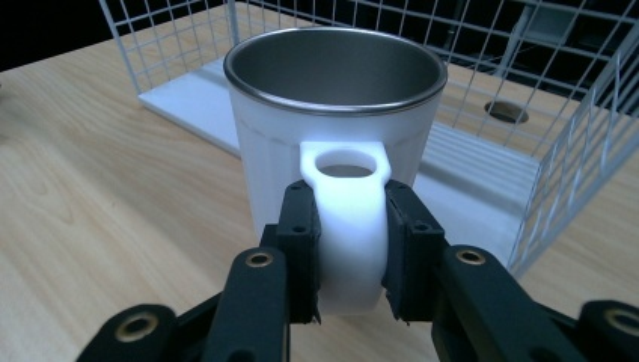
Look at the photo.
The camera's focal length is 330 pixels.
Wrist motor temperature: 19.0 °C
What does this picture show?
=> A black gripper is holding a white mug by its handle over a wooden table, with a white wire rack behind it.
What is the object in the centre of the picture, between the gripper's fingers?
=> It is a mug with a metal rim.
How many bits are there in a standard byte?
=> Eight bits
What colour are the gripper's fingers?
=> The gripper's fingers are black.
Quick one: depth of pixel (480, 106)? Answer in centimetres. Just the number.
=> 39.5
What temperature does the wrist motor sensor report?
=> The wrist motor temperature is 19.0 °C.
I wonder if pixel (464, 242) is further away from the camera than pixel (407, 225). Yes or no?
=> Yes.
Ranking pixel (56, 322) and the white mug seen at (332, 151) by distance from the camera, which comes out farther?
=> pixel (56, 322)
